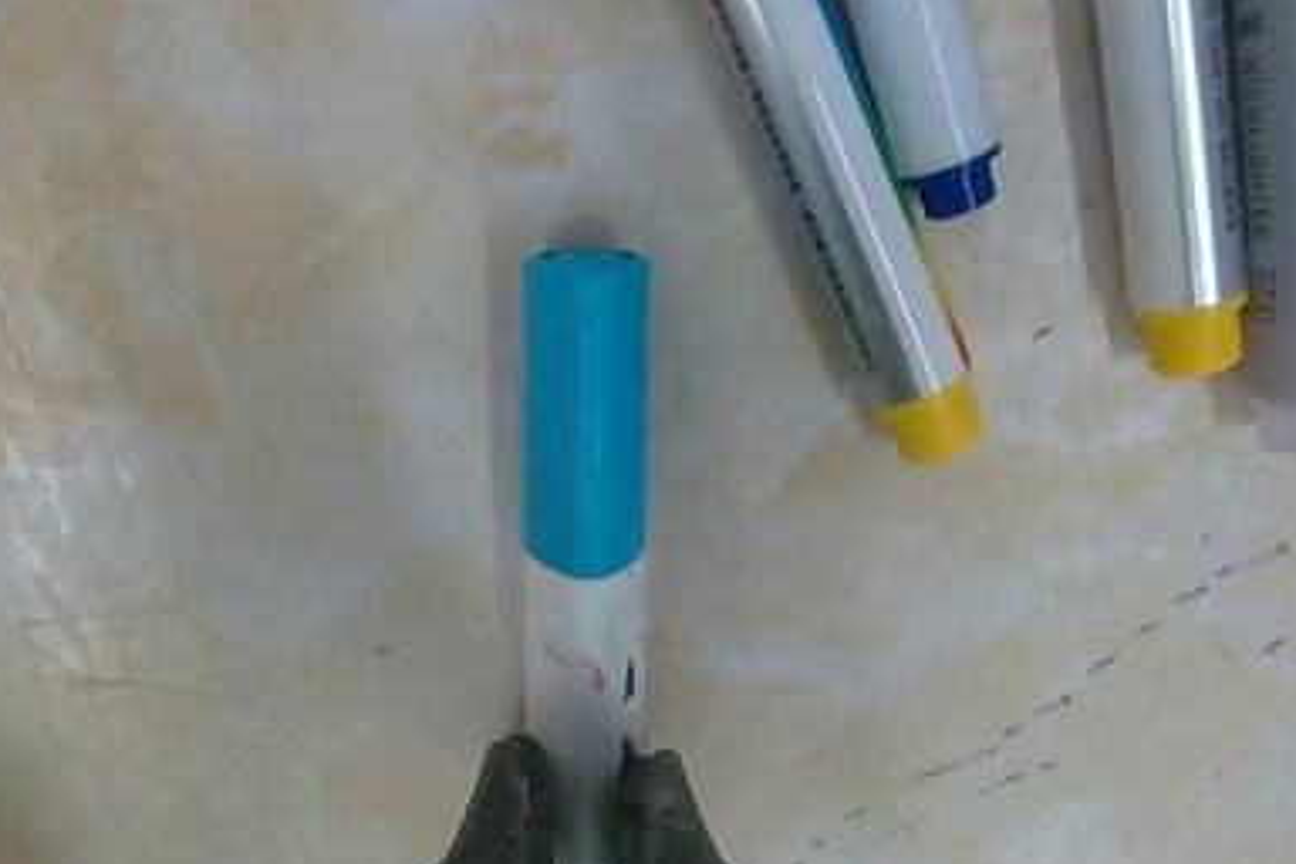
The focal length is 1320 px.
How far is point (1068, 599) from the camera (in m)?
0.15
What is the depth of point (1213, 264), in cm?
12.5
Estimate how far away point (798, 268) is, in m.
0.13
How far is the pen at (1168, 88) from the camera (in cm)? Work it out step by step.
True size ≈ 1.1 cm
Opposite edges: (1103, 94), (1228, 83)
Size in pixels = √((1228 − 1103)² + (94 − 83)²) = 125 px
Depth = focal length × true size ÷ size in pixels = 1320 × 1.1 ÷ 125 = 11.6 cm
